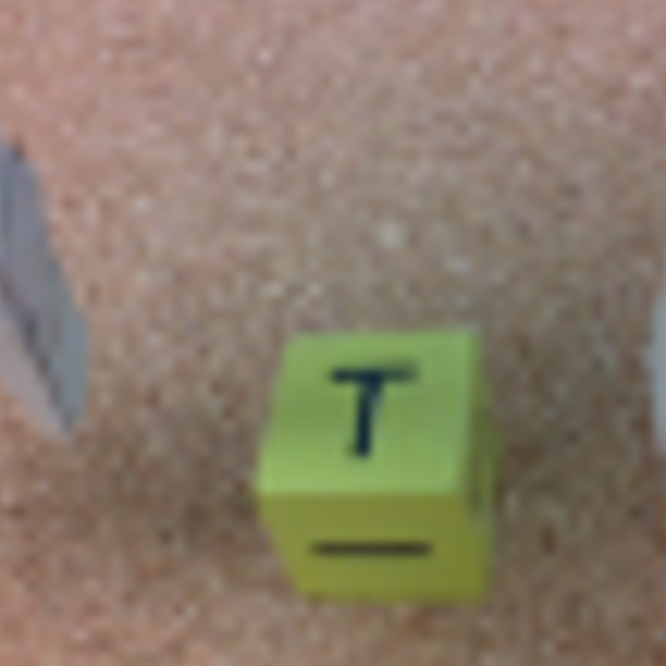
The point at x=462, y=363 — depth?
Maybe 0.220 meters.

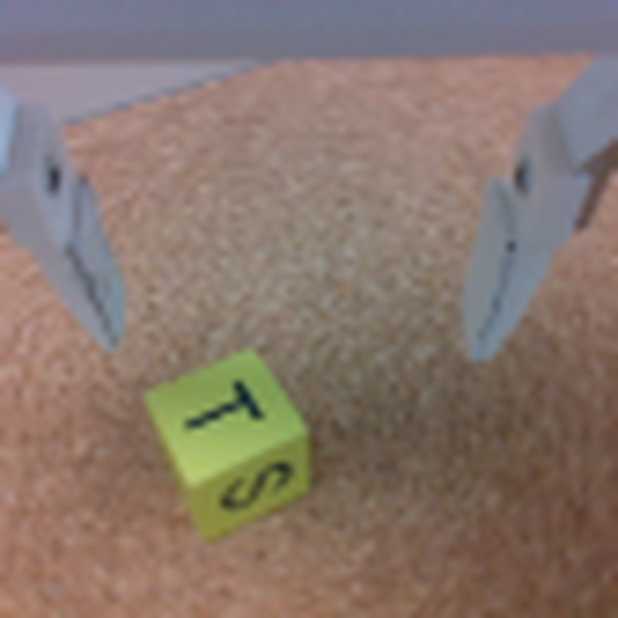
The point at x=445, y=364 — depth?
Maybe 0.269 meters.

